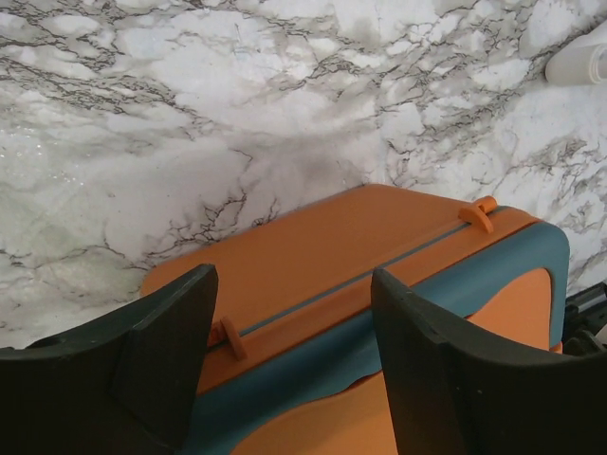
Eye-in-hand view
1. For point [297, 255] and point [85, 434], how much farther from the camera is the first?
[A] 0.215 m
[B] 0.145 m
B
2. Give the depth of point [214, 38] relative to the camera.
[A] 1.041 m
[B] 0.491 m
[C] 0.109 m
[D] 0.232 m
D
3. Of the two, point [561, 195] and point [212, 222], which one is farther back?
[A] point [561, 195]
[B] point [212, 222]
A
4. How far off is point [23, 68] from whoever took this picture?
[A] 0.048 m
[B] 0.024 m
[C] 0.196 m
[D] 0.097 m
C
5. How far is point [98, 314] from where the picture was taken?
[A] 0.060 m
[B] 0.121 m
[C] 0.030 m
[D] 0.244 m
D
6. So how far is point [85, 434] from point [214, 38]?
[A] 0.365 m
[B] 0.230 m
B
